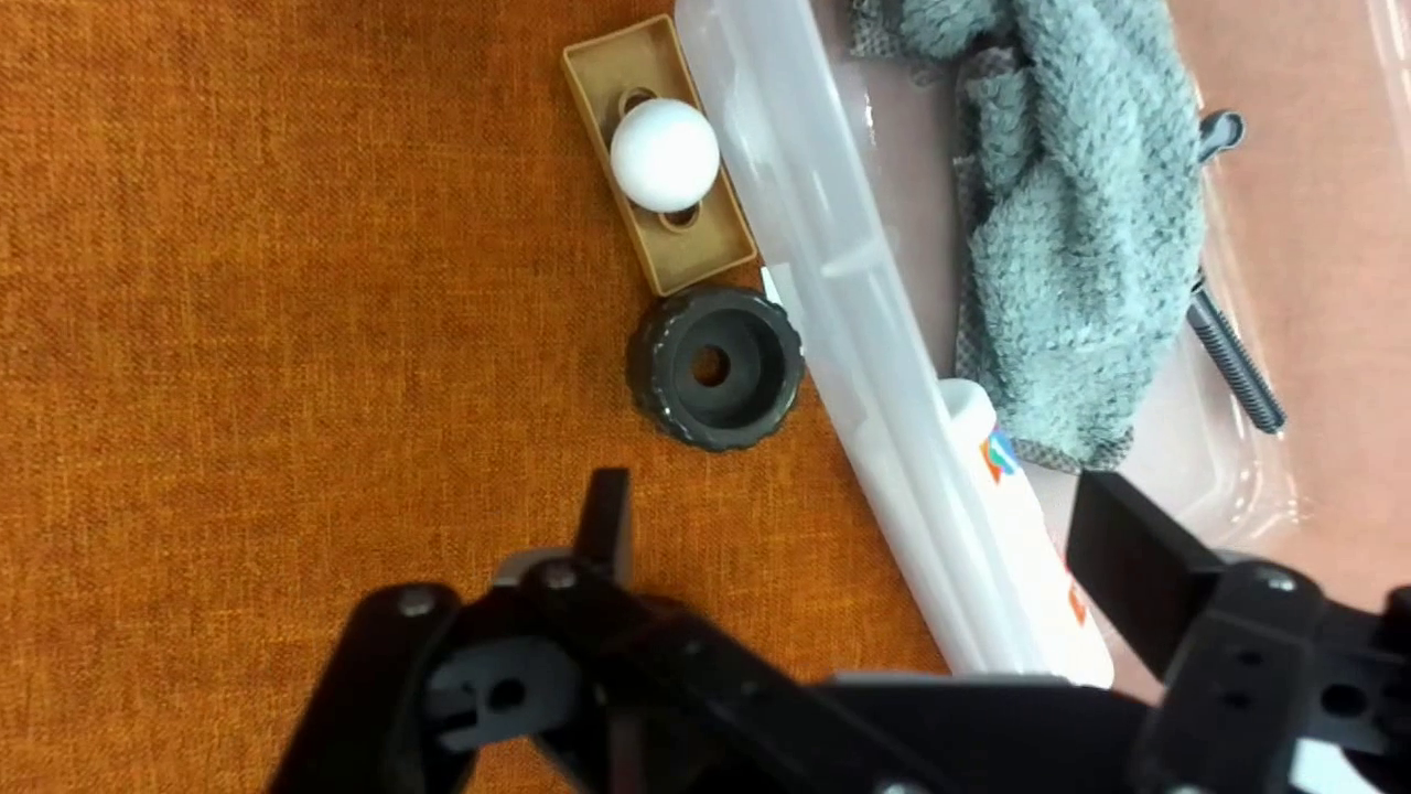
Between the black knob and the white ball, the more distant from the lens is the black knob.
Of the two, the grey cloth and the dark threaded rod, the farther is the dark threaded rod.
The estimated depth of the white bottle from the camera is twenty-eight centimetres.
The width of the white ball is four centimetres.
